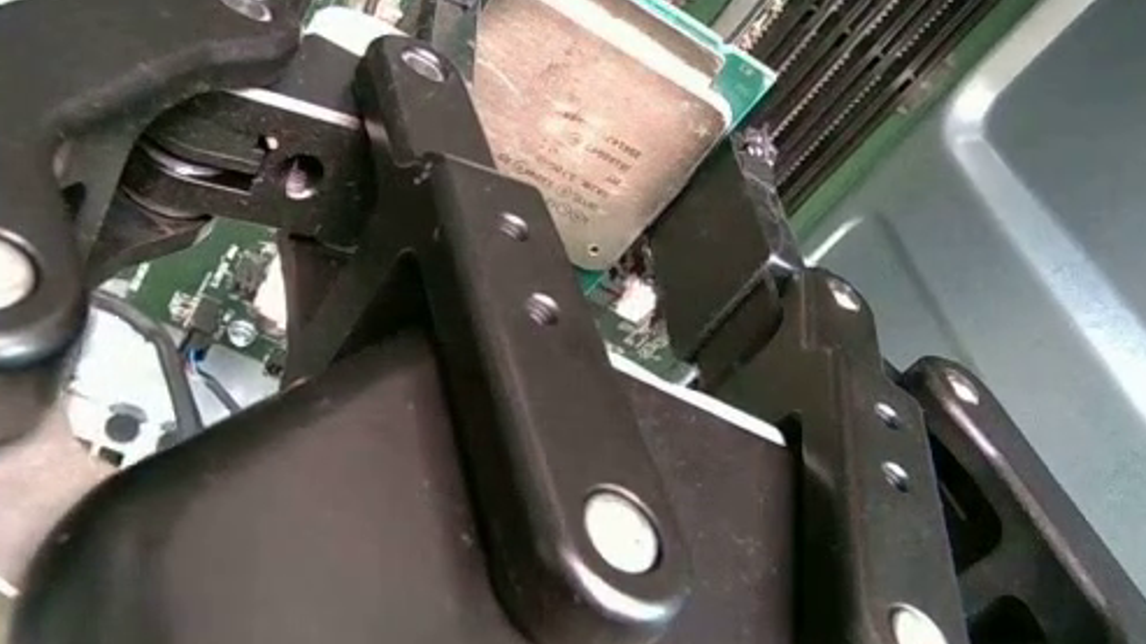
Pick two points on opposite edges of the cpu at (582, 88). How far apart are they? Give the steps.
Physical span ~ 4.5 cm
Endpoints: (482, 0), (686, 179)
Span in the image = sqrt((686 - 482)**2 + (179 - 0)**2) = 271 px
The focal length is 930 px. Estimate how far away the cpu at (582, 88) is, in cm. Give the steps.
Distance = focal length * physical span / span in the image = 930 * 4.5 / 271 = 15.4 cm
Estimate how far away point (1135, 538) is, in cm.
13.8
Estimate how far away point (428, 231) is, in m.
0.091
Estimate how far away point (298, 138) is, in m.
0.108
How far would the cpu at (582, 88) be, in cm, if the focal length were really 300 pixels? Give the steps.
Distance = focal length * physical span / span in the image = 300 * 4.5 / 271 = 5.0 cm
